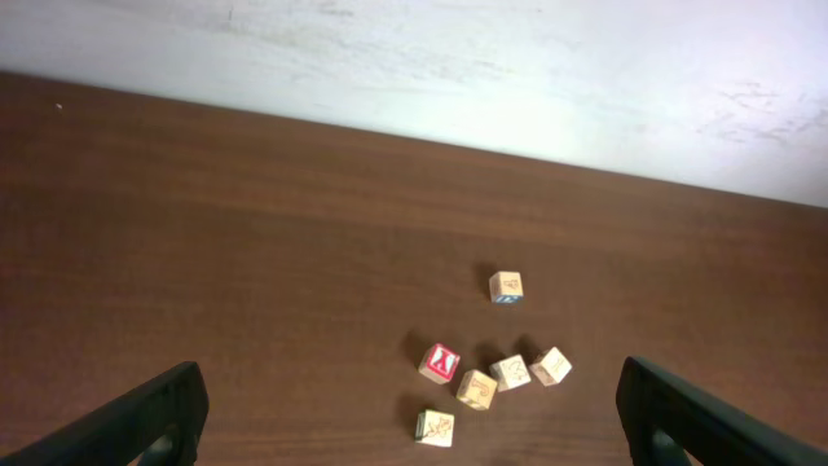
Comparing the blue-marked cube at [505, 282] with the red-faced cube at [441, 361], the fingertips are nearer to the red-faced cube.
